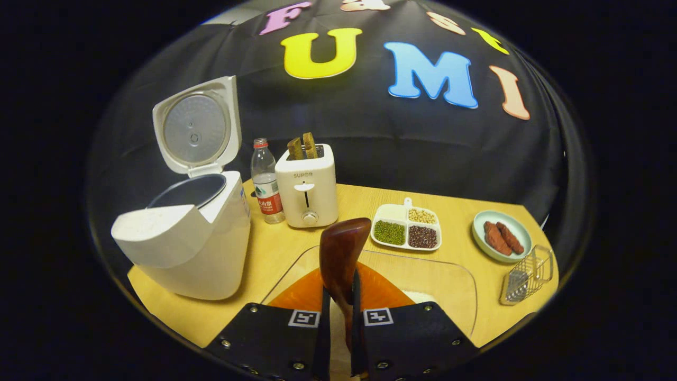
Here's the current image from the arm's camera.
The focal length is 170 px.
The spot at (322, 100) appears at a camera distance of 0.498 m.
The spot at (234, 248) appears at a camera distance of 0.224 m.
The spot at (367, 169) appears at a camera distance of 0.582 m.
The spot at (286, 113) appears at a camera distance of 0.548 m.
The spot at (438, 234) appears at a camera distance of 0.306 m.
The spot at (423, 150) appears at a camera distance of 0.495 m.
